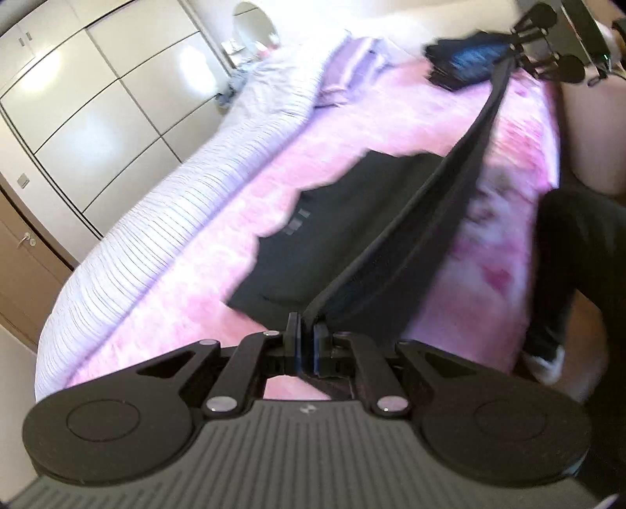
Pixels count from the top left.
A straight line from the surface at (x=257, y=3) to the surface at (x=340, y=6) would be 0.63 m long.
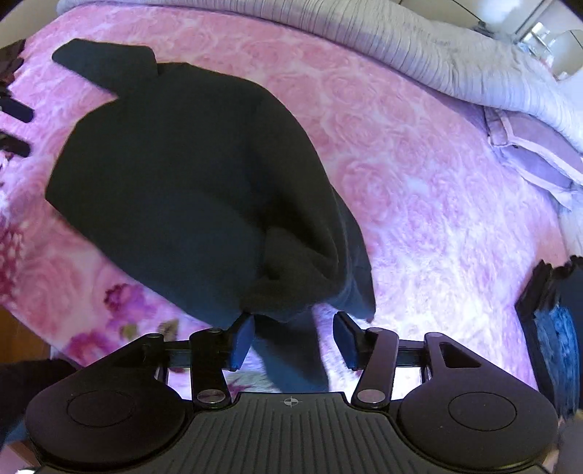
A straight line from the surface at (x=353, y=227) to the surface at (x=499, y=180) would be 0.47 m long.
